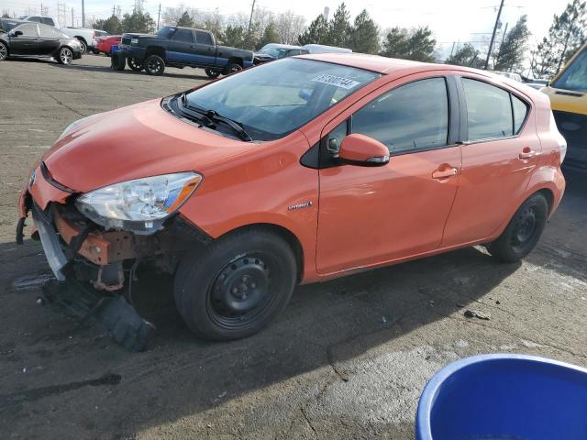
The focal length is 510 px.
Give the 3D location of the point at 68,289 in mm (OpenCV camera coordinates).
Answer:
(-1272, 391, 2908)

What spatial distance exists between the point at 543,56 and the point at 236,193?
67.0 metres

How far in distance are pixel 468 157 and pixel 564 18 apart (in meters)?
63.5

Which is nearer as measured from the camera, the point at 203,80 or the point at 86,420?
the point at 86,420

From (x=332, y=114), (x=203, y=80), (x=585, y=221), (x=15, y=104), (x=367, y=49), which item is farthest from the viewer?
(x=367, y=49)

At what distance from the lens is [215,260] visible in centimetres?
281

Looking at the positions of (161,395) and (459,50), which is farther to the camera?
(459,50)

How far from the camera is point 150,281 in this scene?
11.9ft

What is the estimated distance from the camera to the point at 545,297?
14.0 ft

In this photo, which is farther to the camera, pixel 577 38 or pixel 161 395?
pixel 577 38

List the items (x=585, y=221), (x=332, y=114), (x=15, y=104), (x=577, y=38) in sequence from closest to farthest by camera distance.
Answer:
(x=332, y=114)
(x=585, y=221)
(x=15, y=104)
(x=577, y=38)

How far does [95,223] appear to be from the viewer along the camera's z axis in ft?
8.74

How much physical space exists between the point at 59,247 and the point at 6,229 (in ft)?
5.83

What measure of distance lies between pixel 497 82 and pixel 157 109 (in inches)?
108

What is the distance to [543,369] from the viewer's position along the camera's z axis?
172 cm

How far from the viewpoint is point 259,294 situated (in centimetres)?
313

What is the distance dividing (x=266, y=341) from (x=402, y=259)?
4.03 feet

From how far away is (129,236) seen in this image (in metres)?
2.72

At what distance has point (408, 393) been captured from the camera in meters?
2.91

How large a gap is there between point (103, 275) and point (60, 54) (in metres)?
19.4

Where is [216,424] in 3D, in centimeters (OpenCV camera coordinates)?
(-37, 99, 249)

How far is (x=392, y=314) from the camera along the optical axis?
145 inches

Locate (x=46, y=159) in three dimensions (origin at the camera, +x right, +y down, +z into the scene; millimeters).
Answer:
(-1524, -370, 3176)
